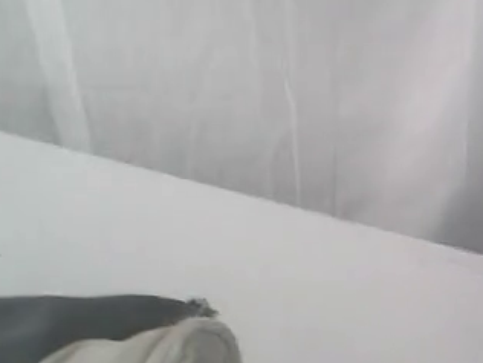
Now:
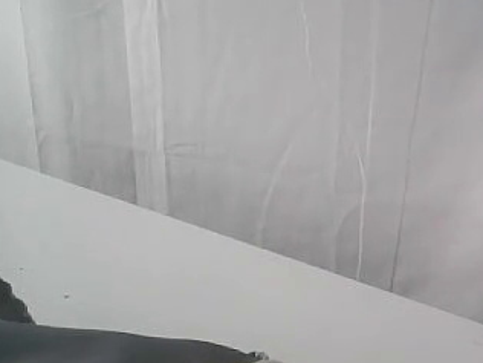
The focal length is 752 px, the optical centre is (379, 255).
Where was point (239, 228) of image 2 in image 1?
[169, 161]
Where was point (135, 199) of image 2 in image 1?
[54, 138]
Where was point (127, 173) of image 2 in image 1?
[43, 110]
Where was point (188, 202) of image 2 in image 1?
[112, 138]
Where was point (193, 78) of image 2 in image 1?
[98, 4]
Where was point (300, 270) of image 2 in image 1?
[236, 200]
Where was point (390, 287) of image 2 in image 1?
[331, 209]
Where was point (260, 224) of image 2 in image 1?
[190, 155]
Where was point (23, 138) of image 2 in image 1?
out of view
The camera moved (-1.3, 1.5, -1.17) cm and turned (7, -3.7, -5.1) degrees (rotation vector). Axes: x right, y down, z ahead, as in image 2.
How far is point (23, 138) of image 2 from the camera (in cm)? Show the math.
Match in image 1: out of view, so can't triangulate
Estimated depth ≈ 121.1 cm
